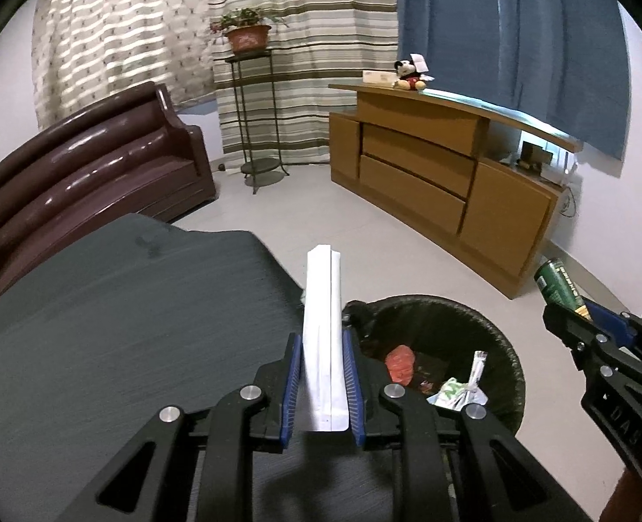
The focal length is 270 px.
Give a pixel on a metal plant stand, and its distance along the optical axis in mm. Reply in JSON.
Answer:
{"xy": [261, 165], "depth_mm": 1716}

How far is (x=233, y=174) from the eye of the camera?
77.67 inches

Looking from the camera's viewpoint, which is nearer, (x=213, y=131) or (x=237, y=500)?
(x=237, y=500)

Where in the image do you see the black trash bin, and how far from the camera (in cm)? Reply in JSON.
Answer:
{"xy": [498, 347], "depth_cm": 28.5}

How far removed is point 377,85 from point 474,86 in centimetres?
51.9

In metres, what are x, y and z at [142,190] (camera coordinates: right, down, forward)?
(-1.000, -0.410, 1.234)

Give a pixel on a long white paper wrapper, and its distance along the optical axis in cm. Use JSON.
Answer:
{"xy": [323, 321], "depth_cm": 12.9}

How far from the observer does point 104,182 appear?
4.204 feet

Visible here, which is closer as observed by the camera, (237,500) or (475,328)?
(237,500)

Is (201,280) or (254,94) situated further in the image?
(254,94)

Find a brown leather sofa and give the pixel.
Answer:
[76,172]

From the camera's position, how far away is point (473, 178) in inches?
33.72

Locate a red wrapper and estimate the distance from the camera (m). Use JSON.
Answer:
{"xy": [400, 364], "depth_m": 0.316}

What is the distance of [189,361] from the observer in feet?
0.557

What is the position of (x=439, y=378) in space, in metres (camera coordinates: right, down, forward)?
(0.167, 0.164, 0.328)

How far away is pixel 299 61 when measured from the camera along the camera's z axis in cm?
145.3

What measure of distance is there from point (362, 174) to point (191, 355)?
140.2 cm

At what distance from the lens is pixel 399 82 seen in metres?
0.983

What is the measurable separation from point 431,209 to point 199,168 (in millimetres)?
1310

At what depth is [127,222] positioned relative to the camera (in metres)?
0.379

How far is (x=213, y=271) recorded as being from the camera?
0.246m

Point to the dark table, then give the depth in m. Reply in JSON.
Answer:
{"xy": [120, 321], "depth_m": 0.198}

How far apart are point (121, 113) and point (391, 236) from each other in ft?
6.436
